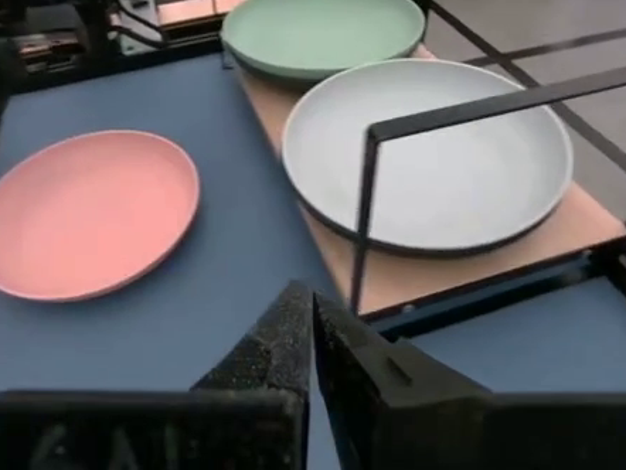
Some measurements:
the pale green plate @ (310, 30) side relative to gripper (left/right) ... right
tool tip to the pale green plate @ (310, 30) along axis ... 42 cm
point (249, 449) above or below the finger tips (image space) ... below
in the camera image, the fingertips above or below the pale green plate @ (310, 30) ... below
